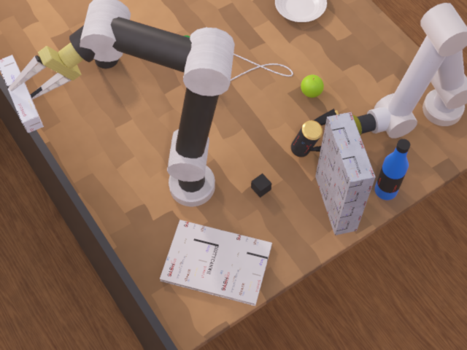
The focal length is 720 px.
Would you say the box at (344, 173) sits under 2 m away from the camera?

yes

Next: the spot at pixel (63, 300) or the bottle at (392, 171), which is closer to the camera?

the bottle at (392, 171)

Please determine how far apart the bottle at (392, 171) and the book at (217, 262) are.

0.48 m

